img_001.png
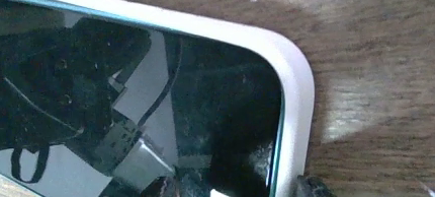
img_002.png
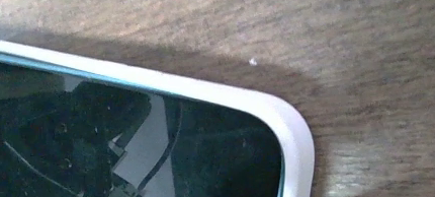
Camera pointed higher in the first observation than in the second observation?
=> No
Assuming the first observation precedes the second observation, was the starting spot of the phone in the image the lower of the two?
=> No
